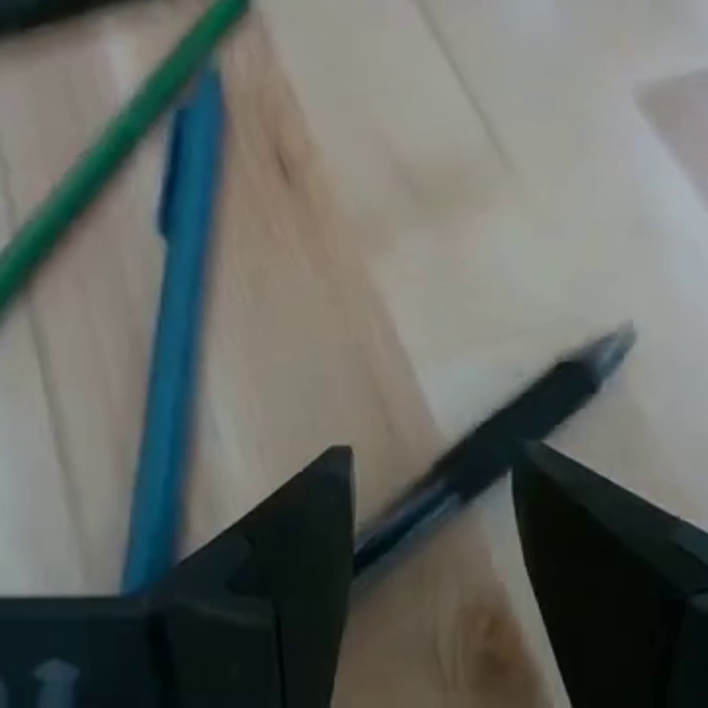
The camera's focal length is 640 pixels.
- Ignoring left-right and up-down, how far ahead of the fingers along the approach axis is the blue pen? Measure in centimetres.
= 6.4
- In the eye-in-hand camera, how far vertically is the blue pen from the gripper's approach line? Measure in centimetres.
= 3.6 up
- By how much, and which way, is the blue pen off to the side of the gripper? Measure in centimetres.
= 5.7 to the left
